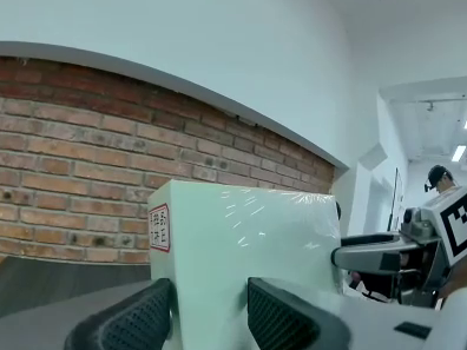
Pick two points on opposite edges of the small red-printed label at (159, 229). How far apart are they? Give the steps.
Real size ≈ 2.9 cm
Edge pixels: (159, 206), (159, 249)
Size in the image = 249 - 206 = 43 px
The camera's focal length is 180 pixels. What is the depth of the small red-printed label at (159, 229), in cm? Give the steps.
Distance from the camera = focal length · real size / size in the image = 180 · 2.9 / 43 = 12.1 cm
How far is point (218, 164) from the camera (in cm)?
76.5
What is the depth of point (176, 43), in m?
0.481
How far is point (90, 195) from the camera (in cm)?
53.7
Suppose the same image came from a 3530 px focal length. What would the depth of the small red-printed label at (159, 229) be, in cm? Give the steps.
Distance from the camera = focal length · real size / size in the image = 3530 · 2.9 / 43 = 238.1 cm
